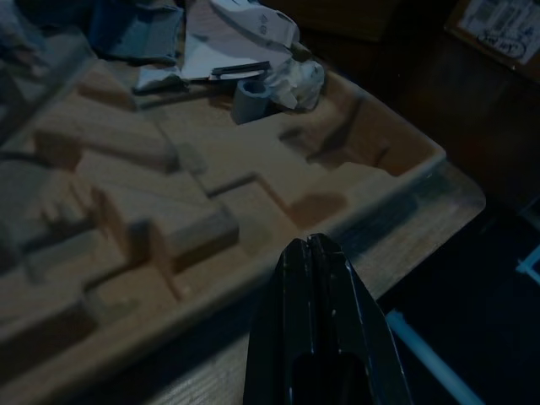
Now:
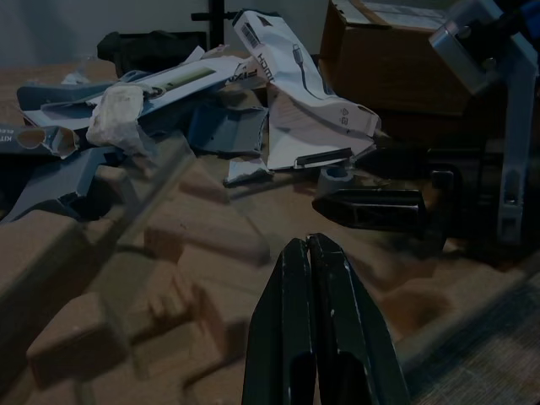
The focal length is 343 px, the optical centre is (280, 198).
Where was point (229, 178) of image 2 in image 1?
[138, 85]
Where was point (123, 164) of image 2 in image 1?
[4, 59]
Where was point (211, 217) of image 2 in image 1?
[113, 121]
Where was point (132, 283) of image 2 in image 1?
[23, 192]
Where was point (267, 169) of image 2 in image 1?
[181, 76]
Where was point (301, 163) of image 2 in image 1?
[217, 74]
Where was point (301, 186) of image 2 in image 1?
[217, 100]
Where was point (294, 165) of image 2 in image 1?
[210, 76]
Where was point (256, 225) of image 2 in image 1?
[168, 136]
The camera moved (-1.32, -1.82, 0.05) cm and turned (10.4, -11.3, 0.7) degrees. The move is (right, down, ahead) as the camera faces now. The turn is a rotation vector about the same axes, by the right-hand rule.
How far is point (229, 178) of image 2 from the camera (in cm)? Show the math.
Match in image 1: (138, 85)
Lens distortion: small
With the camera's turn undone = (138, 85) rotated by (-10.4, 11.3, -0.7) degrees = (215, 157)
Shift in y = 157 - 178 = -21 px
Pixels from centre = 157 - 198 = -41 px
Depth = (focal length × move down - pixels from centre × move ahead) / shift = (343 × (-1.82) - (-41) × 0.05) / (-21) = (-624.26 - (-2.05)) / (-21) = -622.21 / (-21) = 29.6 cm
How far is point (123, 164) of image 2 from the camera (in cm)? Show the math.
Match in image 1: (4, 59)
Lens distortion: too large to triangulate
Depth by eye ≈ 26.3 cm
